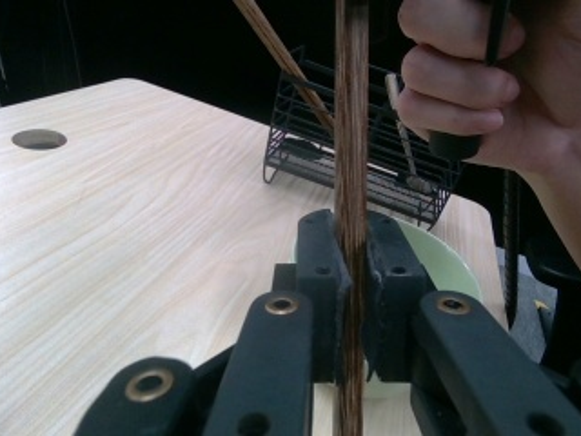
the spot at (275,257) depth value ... 363 mm
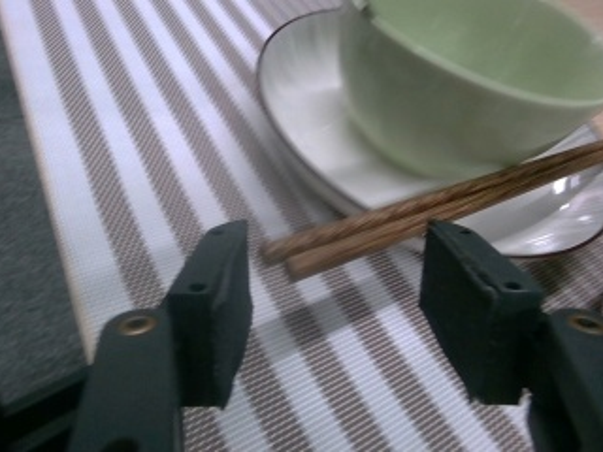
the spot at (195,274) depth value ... 78 mm
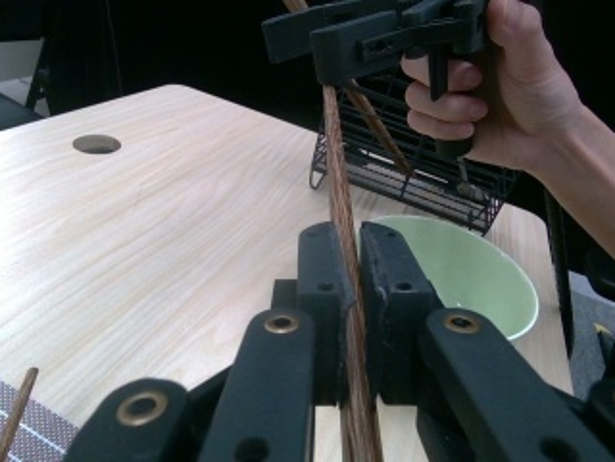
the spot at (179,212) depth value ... 398 mm
